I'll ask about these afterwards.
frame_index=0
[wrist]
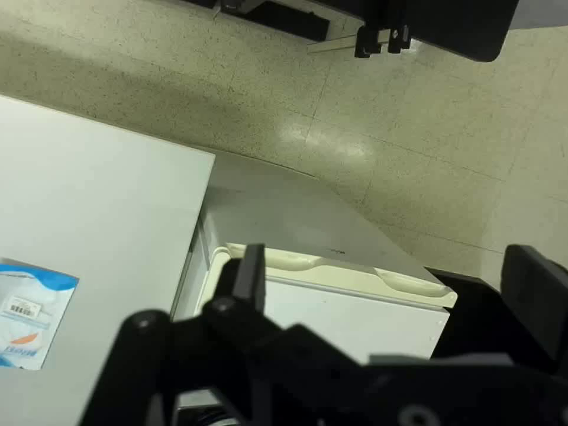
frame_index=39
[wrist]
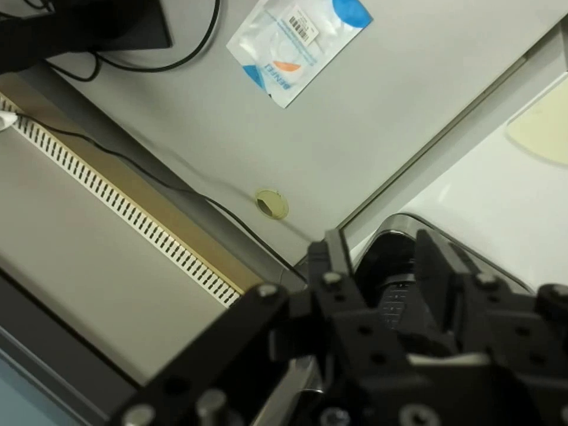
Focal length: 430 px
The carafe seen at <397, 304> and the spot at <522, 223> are 17 cm apart.
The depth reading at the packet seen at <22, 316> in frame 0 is 84 cm.
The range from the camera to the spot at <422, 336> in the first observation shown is 83 cm.
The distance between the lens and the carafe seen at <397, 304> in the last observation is 48 cm.
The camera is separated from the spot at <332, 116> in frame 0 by 167 cm.
